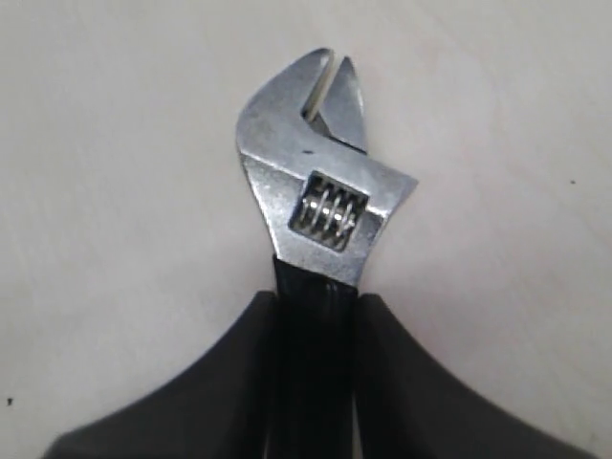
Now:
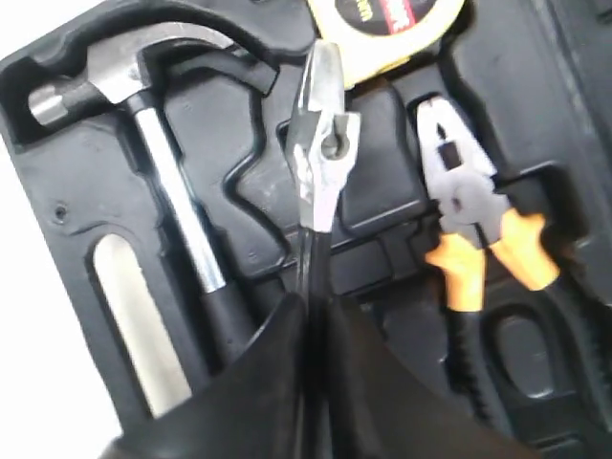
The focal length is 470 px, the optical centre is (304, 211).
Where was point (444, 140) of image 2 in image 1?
out of view
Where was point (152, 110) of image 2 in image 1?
out of view
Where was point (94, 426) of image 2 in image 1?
out of view
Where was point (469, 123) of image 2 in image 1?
out of view
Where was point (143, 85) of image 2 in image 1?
out of view
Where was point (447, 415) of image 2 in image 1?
on the gripper
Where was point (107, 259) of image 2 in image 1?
out of view
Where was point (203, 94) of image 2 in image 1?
out of view
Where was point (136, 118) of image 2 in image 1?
out of view
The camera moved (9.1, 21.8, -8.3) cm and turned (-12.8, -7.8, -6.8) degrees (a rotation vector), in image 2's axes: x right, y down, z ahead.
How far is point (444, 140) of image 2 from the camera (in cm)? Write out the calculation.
In image 1: out of view, so can't triangulate
Depth by eye ≈ 18.2 cm
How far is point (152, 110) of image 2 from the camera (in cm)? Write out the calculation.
In image 1: out of view, so can't triangulate
Depth by eye ≈ 19.5 cm
